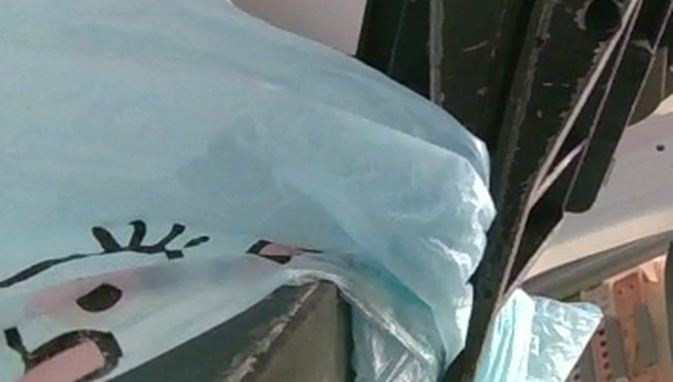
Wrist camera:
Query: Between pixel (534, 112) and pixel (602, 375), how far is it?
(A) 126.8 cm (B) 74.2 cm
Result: B
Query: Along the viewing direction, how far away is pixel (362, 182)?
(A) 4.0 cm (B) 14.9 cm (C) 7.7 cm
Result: B
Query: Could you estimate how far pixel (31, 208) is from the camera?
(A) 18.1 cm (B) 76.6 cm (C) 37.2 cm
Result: A
